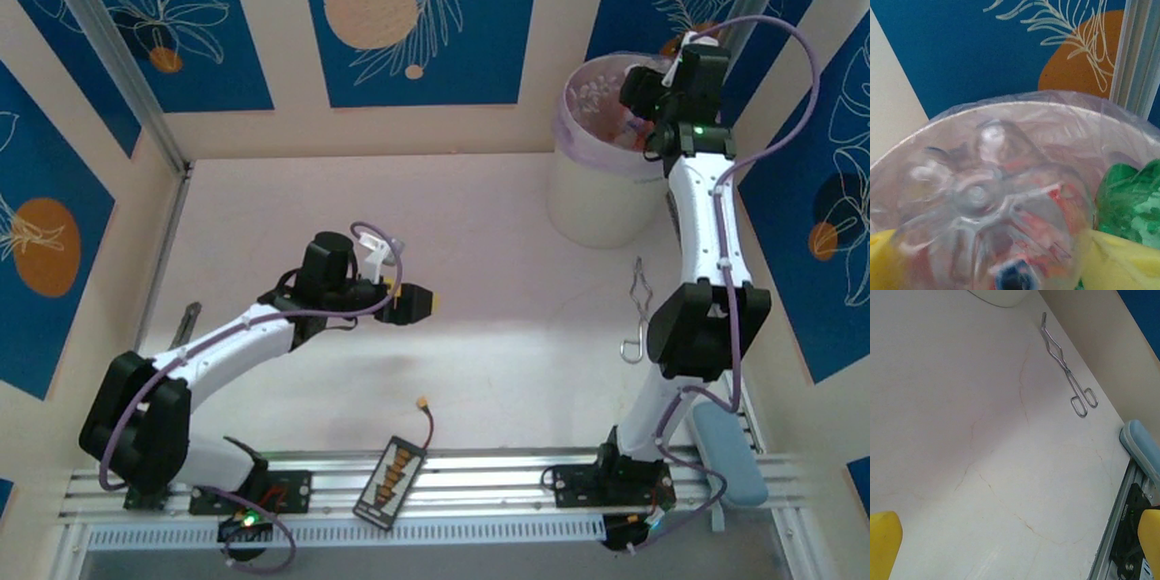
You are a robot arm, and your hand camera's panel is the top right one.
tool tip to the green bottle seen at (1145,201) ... 7.5 cm
